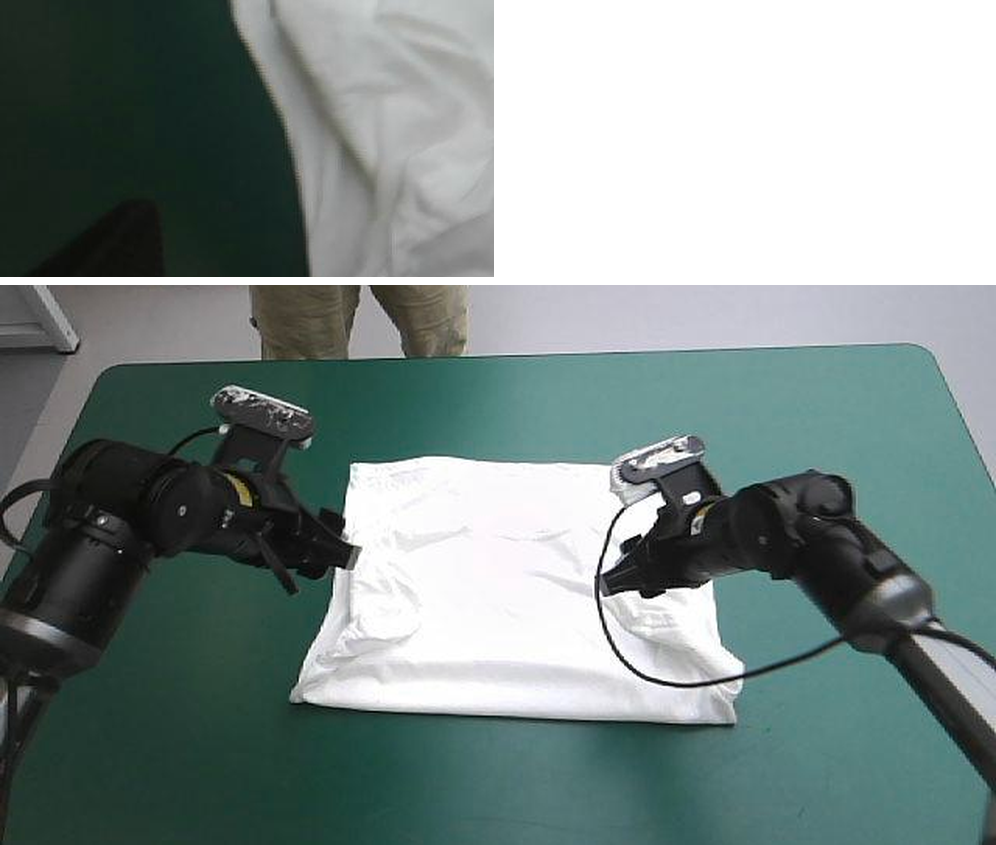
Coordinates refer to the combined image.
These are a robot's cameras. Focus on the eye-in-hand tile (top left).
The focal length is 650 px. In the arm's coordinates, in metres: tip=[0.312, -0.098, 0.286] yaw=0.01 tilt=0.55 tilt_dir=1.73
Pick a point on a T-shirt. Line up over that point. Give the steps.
T-shirt: at (478, 53)
Going straight down, the gripper lands at: (380, 214)
Gap right in the image ≈ 0.049 m
Gap up in the image ≈ 0.073 m
Image right, in the arm's axes = (cos(yaw), sin(yaw)) = (cos(0.01), sin(0.01)) = (1.000, 0.010)
Image up, in the arm's axes = (-sin(yaw), cos(yaw)) = (-0.010, 1.000)
Move = gap right × image right + gap up × image up = 0.049 × (1.000, 0.010) + 0.073 × (-0.010, 1.000) = (0.048, 0.073) m
Goal = tip + move = (0.312, -0.098) + (0.048, 0.073) = (0.360, -0.025) m
Length of the move = √(0.048² + 0.073²) = 0.087 m
Already lined up (within 0.02 m)? 0.087 ≥ 0.02, so no
